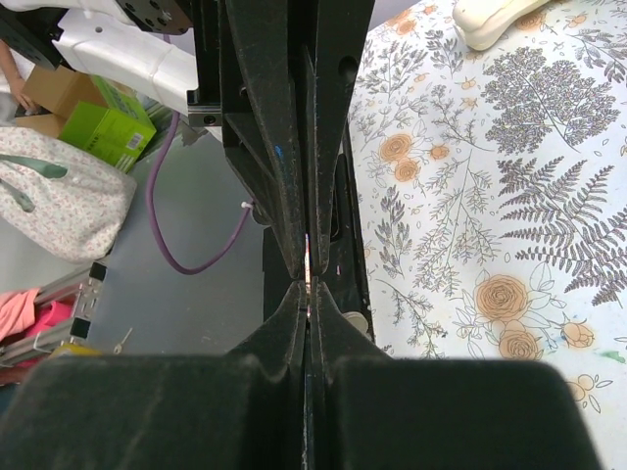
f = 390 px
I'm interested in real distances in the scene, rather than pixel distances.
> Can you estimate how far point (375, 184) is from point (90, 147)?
around 24.6 in
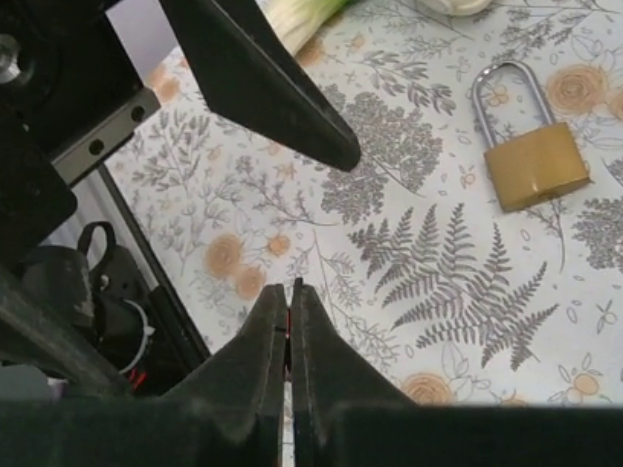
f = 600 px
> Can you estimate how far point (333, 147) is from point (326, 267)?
around 11.4 in
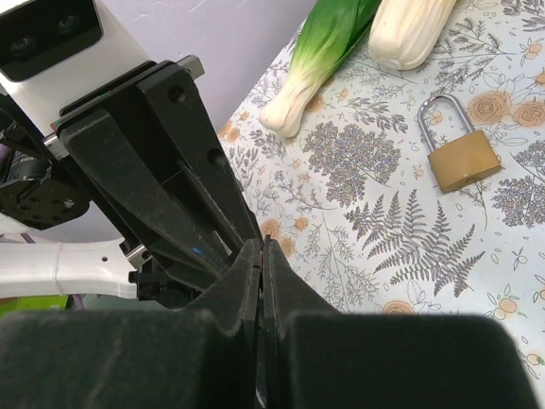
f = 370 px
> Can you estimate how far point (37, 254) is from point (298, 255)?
around 12.0 in
